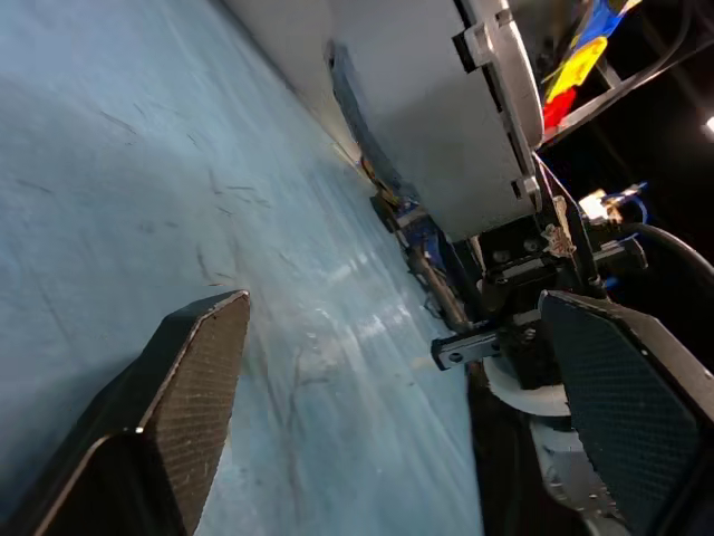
The depth of the spot at (214,429) is 8.2 cm.
From where the picture was taken, the spot at (183,252) is about 15.6 cm away.
Of the spot at (56,228) and the spot at (336,392), the one farther from the camera is the spot at (336,392).
From the camera's viewpoint, the farther of the spot at (466,458) and the spot at (114,353) is the spot at (466,458).
The spot at (183,252) lies at a distance from the spot at (466,518) of about 26.4 cm.
The z-distance from the camera to the spot at (466,518) is 29.8 cm.
